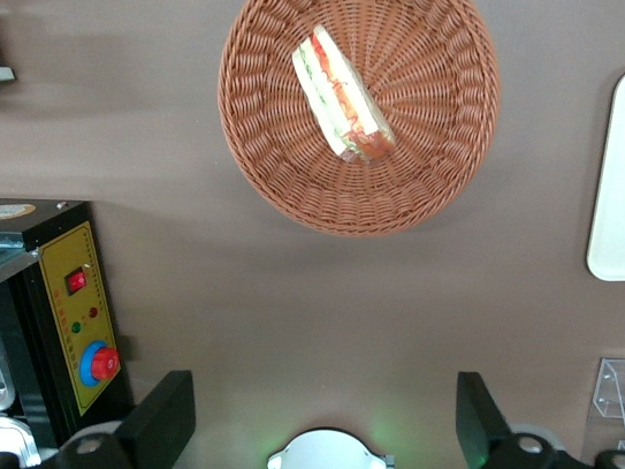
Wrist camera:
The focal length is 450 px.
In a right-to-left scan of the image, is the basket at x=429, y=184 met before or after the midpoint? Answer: before
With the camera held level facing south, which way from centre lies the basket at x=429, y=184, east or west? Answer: west
